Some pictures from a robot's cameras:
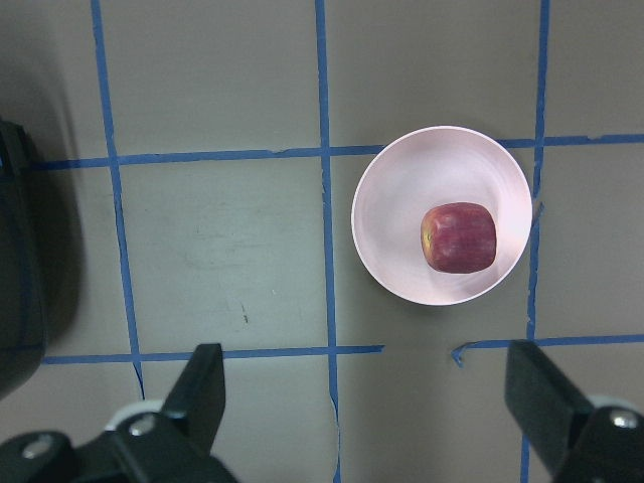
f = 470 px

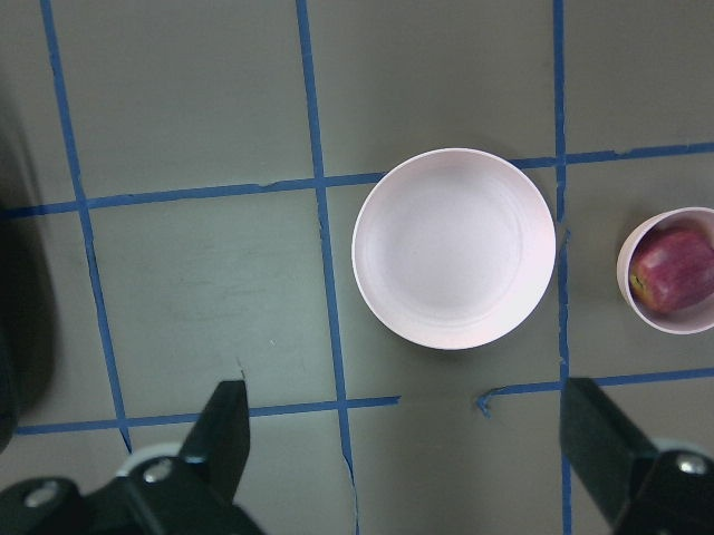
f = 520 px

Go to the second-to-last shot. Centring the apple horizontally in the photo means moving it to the left.
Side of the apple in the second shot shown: right.
